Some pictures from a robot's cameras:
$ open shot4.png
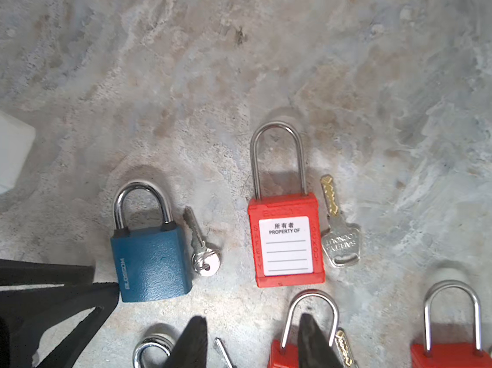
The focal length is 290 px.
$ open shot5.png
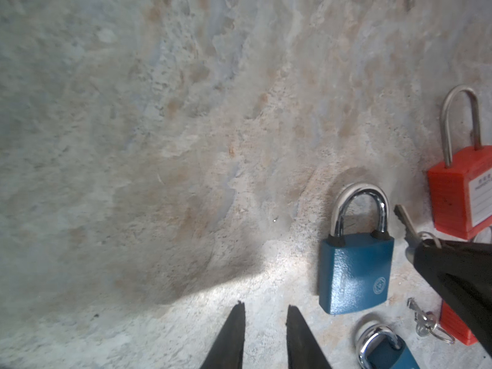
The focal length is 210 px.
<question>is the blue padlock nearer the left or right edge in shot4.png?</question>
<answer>left</answer>
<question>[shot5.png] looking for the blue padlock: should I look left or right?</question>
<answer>right</answer>
